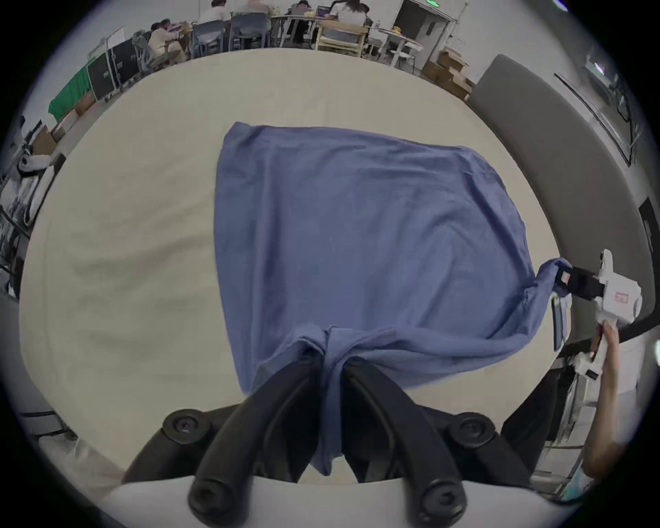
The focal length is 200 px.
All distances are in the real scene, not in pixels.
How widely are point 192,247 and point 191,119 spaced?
31.1cm

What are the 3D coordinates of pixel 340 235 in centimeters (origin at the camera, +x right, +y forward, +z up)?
(1.0, 20.1, 3.0)

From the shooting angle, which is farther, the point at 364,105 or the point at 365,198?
the point at 364,105

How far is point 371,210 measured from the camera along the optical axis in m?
0.216

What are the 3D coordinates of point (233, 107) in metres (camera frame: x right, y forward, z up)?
(-0.199, 0.283, 0.323)

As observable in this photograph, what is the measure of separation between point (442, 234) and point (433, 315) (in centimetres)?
10.6

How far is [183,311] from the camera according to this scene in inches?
6.36

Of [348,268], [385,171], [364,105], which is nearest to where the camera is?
[348,268]

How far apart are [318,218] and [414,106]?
56.5cm

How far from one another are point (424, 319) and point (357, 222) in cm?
12.7

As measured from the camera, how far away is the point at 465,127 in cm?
50.0

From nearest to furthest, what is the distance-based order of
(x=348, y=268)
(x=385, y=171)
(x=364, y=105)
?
(x=348, y=268) < (x=385, y=171) < (x=364, y=105)

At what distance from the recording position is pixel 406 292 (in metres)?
0.194

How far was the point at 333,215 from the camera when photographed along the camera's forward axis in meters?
0.206

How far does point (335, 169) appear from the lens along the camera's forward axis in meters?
0.223

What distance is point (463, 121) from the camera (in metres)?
0.533

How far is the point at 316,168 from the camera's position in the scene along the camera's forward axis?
0.716 feet

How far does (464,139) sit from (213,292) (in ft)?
2.427

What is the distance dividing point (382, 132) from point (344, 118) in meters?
0.080

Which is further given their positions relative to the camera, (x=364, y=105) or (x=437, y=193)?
(x=364, y=105)

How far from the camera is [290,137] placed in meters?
0.228

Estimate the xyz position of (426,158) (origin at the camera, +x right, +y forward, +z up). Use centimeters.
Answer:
(15.3, 25.9, 16.9)

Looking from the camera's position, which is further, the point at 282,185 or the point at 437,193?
the point at 437,193
